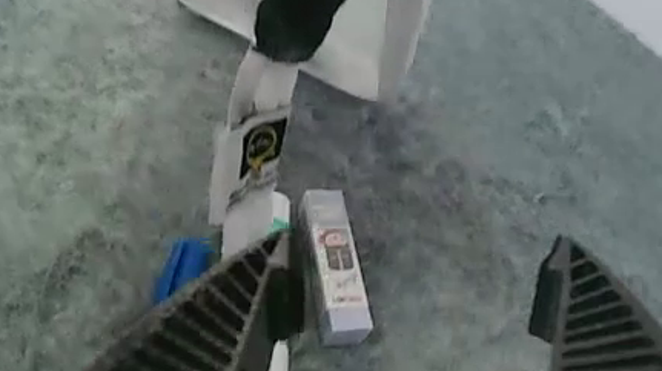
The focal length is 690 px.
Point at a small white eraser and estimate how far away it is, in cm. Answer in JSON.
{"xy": [344, 321], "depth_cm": 24.5}
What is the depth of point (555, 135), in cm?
37.8
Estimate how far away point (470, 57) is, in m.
0.393
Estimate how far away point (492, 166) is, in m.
0.336
